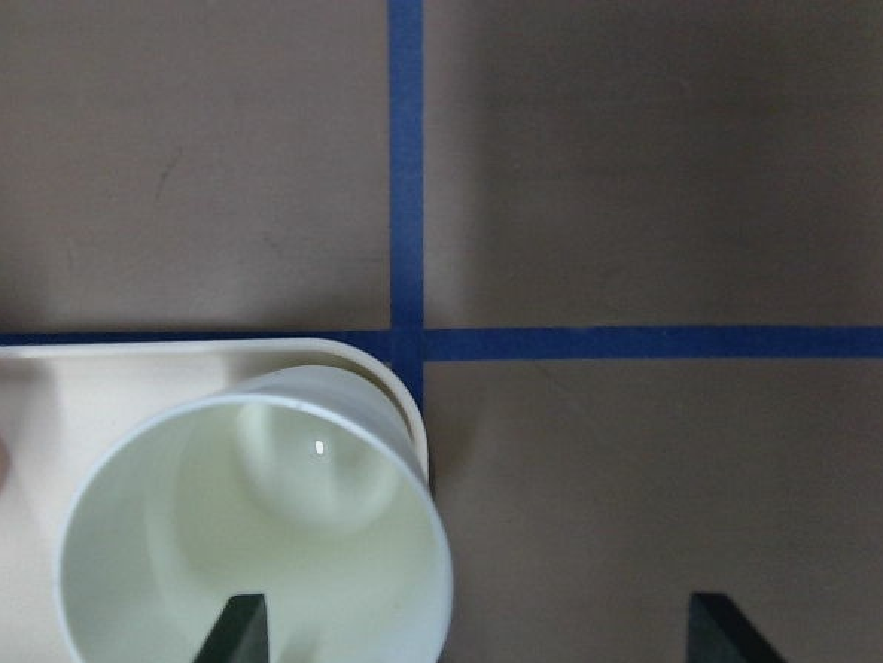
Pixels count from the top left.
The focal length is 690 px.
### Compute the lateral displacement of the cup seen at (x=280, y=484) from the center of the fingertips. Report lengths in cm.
6 centimeters left

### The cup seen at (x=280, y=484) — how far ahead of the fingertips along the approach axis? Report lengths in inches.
2 inches

